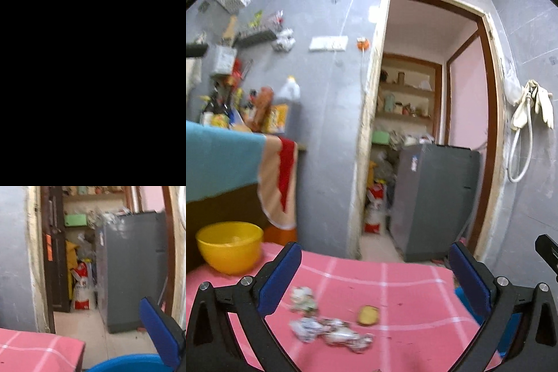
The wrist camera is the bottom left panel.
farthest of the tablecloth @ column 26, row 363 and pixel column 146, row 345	pixel column 146, row 345
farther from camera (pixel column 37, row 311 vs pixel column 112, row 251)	pixel column 112, row 251
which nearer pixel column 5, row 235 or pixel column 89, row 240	pixel column 5, row 235
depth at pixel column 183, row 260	71.1 cm
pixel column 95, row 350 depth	101.5 cm
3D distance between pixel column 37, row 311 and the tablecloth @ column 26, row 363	53.2 cm
